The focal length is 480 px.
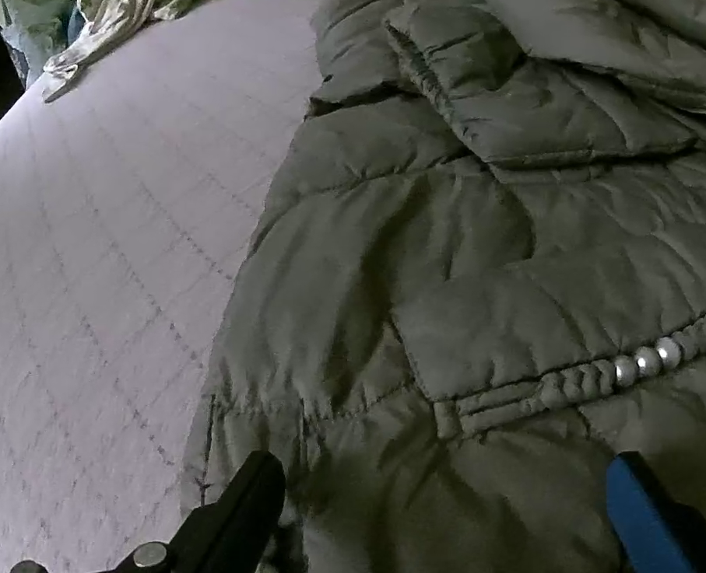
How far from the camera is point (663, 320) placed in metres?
0.14

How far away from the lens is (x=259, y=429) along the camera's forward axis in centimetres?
13.2

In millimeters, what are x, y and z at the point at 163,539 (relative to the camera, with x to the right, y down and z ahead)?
(-68, 83, 138)

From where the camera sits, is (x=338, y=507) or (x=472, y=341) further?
(x=472, y=341)

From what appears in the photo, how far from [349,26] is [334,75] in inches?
1.77

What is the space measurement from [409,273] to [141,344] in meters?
0.12

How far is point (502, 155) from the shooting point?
182 mm

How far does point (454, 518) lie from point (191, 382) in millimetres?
112

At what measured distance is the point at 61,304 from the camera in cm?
21.3

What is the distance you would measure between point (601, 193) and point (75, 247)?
267 millimetres

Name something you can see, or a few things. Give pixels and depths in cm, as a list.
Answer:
- large olive quilted hooded jacket (569, 263): 15.1 cm
- pale bed (55, 278): 22.5 cm

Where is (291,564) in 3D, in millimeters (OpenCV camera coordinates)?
(-19, 71, 109)

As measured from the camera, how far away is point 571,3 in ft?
0.61

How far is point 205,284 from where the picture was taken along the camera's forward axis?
204 mm

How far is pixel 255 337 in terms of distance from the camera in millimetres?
147

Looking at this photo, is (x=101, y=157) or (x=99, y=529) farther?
(x=101, y=157)

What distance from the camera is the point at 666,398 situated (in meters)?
0.12

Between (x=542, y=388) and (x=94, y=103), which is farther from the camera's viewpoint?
(x=94, y=103)
